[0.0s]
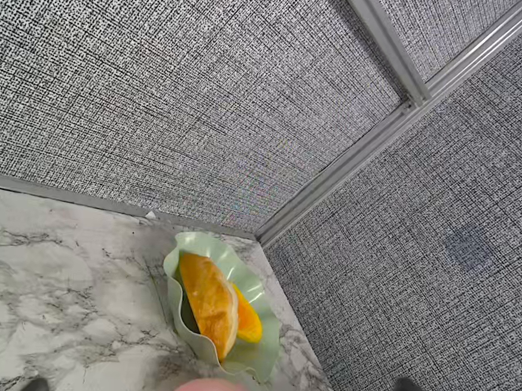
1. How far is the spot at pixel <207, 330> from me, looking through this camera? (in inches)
Roughly 20.3 inches.
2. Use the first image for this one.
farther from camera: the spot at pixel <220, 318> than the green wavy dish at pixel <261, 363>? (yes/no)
No.
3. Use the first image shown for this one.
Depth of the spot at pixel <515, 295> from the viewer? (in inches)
Roughly 29.7 inches.
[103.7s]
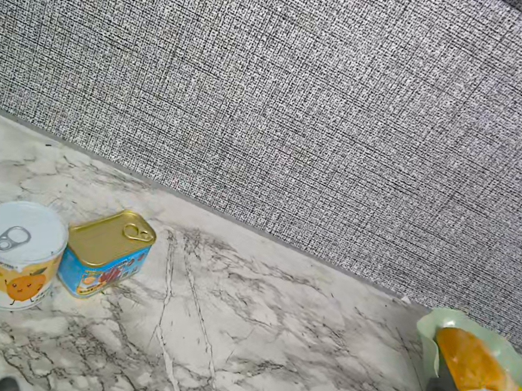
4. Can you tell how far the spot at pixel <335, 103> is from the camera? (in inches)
Roughly 23.8 inches.
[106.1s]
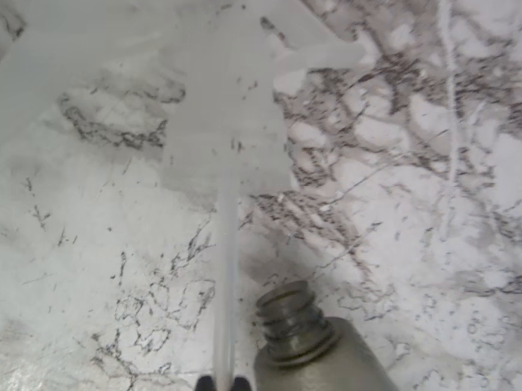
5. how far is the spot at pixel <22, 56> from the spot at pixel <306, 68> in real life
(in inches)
Roughly 4.9 inches.
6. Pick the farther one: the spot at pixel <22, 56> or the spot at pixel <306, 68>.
The spot at pixel <306, 68>.
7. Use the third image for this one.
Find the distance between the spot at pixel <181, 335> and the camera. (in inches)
Roughly 7.2 inches.
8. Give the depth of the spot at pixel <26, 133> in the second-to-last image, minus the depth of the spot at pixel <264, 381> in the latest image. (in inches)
13.5 inches.
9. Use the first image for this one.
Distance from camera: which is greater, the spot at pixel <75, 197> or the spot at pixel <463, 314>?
The spot at pixel <463, 314>.
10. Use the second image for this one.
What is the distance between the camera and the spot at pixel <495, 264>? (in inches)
Roughly 29.5 inches.
